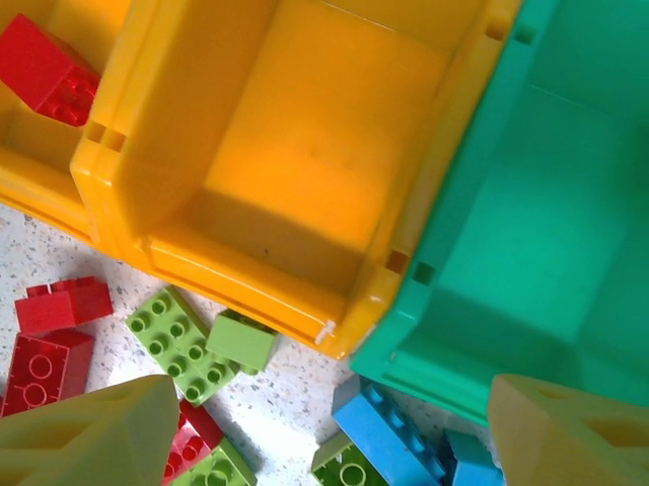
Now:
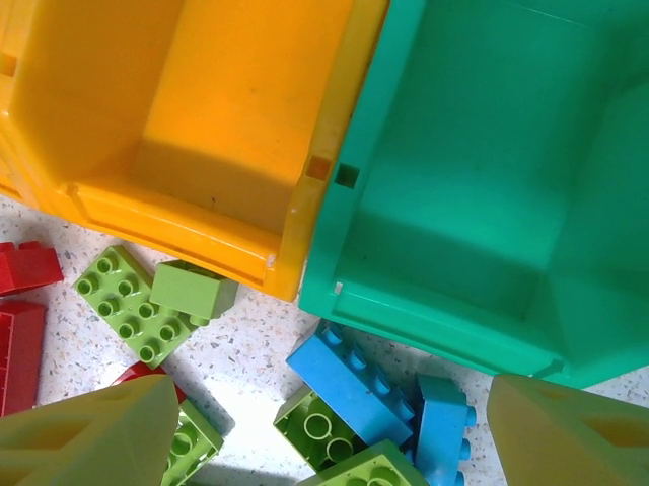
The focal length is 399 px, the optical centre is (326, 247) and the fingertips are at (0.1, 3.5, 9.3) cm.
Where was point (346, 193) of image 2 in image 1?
[421, 290]
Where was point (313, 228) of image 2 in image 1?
[384, 313]
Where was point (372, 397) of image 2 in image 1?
[410, 455]
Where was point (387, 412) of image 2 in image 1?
[422, 470]
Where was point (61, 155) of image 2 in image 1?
[141, 213]
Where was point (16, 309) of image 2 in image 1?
[71, 342]
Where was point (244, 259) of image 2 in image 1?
[301, 320]
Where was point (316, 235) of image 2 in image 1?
[386, 320]
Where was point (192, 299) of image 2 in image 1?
[247, 351]
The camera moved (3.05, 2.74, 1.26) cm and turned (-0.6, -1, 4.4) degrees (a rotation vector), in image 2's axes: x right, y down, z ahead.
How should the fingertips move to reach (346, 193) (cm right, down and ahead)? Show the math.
In image 1: (421, 290)
Lens distortion: small
With the camera's turn undone = (421, 290) rotated by (0.6, 1, -4.4) degrees = (431, 278)
Shift in x = 431 - 346 = 85 px
Pixels from centre = 431 - 326 = 105 px
Depth = (focal length · move right - pixels from centre · move ahead) / shift = (399 · 3.05 - 105 · 1.26) / 85 = (1216.95 - 132.3) / 85 = 1084.65 / 85 = 12.8 cm
Right of the camera = (x - centre x) · depth / focal length = (346 - 326) · 12.8 / 399 = 0.6 cm
Down from the camera = (y - centre y) · depth / focal length = (193 - 247) · 12.8 / 399 = -1.7 cm
From the fingertips = (right, down, depth) - fingertips = (0.6, -1.7, 12.8) - (0.1, 3.5, 9.3) = (0.5, -5.2, 3.5) cm
Between the fingers? no
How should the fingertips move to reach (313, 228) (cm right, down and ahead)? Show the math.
In image 1: (384, 313)
Lens distortion: small
With the camera's turn undone = (384, 313) rotated by (0.6, 1, -4.4) degrees = (396, 304)
Shift in x = 396 - 313 = 83 px
Pixels from centre = 396 - 326 = 70 px
Depth = (focal length · move right - pixels from centre · move ahead) / shift = (399 · 3.05 - 70 · 1.26) / 83 = (1216.95 - 88.2) / 83 = 1128.75 / 83 = 13.6 cm
Right of the camera = (x - centre x) · depth / focal length = (313 - 326) · 13.6 / 399 = -0.4 cm
Down from the camera = (y - centre y) · depth / focal length = (228 - 247) · 13.6 / 399 = -0.6 cm
From the fingertips = (right, down, depth) - fingertips = (-0.4, -0.6, 13.6) - (0.1, 3.5, 9.3) = (-0.5, -4.1, 4.3) cm
Between the fingers? no
